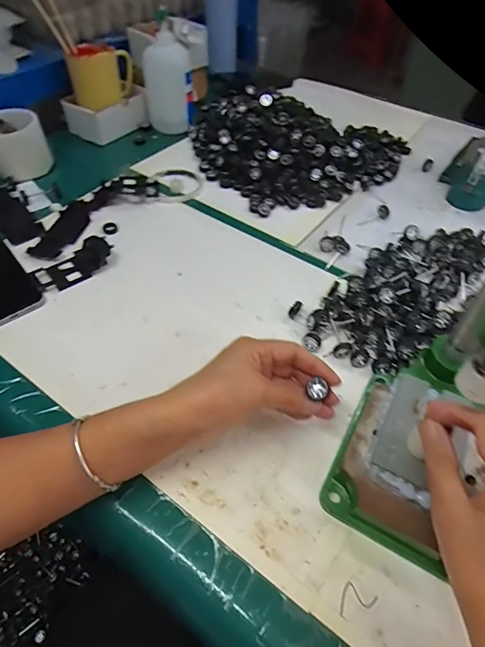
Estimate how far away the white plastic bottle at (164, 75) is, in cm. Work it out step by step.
Edges: (164, 29), (170, 134)
Physical span ≈ 18.0 cm
Apparent span = √((170 − 164)² + (134 − 29)²) = 105 px
Focal length ≈ 410 px
Depth = focal length × physical span / apparent span = 410 × 18.0 / 105 = 70.3 cm
